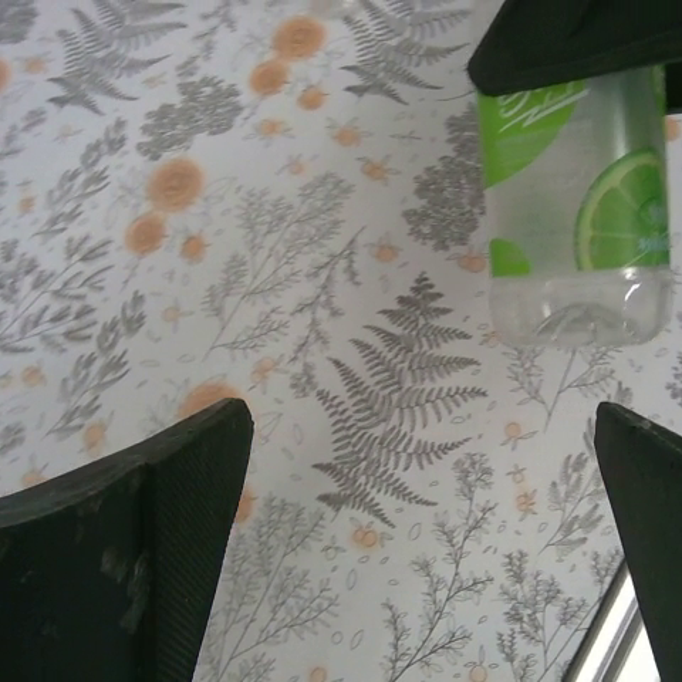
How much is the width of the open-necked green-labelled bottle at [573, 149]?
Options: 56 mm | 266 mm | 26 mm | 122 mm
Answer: 56 mm
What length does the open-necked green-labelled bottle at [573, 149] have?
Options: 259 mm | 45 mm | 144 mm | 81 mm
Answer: 81 mm
